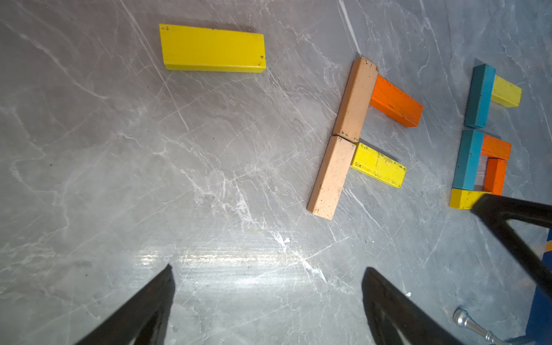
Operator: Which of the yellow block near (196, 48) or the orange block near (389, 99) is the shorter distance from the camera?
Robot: yellow block
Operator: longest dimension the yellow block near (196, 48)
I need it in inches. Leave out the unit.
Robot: 3.5
